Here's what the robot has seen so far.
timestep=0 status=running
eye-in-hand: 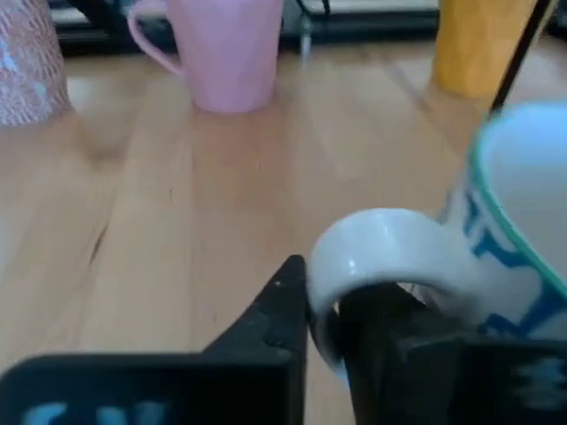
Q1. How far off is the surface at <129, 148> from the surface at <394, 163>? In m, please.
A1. roughly 0.189 m

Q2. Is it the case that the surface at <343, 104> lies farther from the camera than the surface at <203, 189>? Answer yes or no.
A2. yes

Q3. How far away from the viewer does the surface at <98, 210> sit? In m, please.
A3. roughly 0.227 m

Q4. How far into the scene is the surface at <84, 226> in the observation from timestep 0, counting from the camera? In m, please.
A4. roughly 0.218 m

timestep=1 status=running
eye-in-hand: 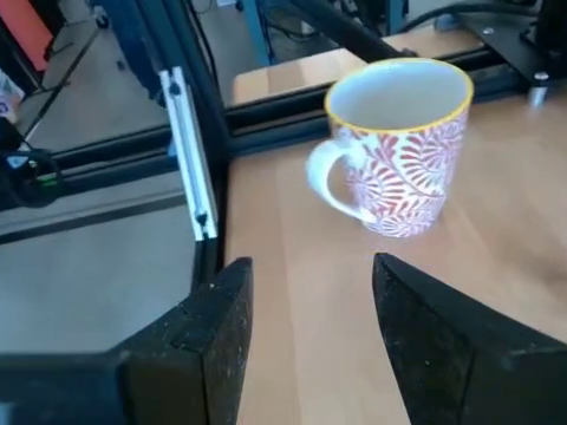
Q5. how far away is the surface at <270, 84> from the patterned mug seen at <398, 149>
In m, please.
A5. roughly 0.315 m

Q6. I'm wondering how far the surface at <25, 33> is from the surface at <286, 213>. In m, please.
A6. roughly 3.531 m

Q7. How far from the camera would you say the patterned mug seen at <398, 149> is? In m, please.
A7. roughly 0.221 m

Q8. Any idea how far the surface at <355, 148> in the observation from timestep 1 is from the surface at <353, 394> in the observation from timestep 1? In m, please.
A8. roughly 0.145 m

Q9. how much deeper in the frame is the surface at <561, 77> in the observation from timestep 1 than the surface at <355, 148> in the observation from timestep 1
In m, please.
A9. roughly 0.117 m

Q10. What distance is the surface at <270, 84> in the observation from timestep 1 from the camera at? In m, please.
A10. roughly 0.496 m

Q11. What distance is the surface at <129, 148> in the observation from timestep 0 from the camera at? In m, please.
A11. roughly 0.277 m

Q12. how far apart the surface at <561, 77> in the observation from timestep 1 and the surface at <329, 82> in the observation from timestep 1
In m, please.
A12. roughly 0.218 m

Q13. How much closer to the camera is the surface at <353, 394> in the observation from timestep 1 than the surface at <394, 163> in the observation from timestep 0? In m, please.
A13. 0.046 m

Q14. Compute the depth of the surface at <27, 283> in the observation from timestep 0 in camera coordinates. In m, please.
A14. roughly 0.187 m

